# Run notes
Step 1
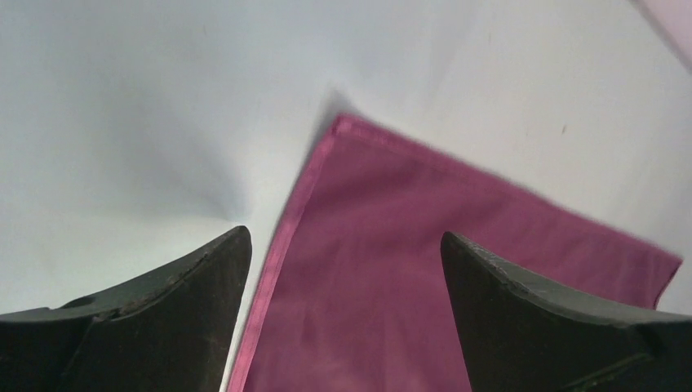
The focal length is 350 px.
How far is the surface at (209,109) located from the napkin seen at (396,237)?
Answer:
0.112 meters
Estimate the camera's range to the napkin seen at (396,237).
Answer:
0.189 meters
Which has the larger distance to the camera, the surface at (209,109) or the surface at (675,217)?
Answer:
the surface at (675,217)
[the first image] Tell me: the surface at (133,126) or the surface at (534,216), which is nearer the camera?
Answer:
the surface at (133,126)
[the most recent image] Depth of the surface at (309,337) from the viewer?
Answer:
0.188 meters
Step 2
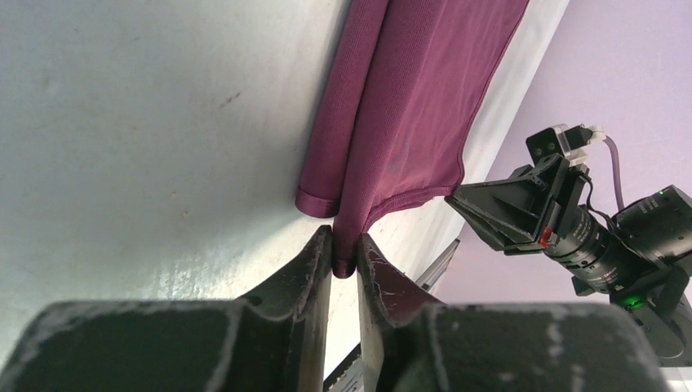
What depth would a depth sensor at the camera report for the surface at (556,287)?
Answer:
0.715 meters
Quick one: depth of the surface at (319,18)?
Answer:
0.107 meters
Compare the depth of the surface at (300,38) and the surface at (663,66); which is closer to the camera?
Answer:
the surface at (300,38)
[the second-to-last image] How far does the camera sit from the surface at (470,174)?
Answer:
0.197 meters
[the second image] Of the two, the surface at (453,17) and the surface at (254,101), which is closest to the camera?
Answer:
the surface at (254,101)
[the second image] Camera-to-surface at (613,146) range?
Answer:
0.616 meters
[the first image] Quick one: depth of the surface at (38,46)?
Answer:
0.103 meters
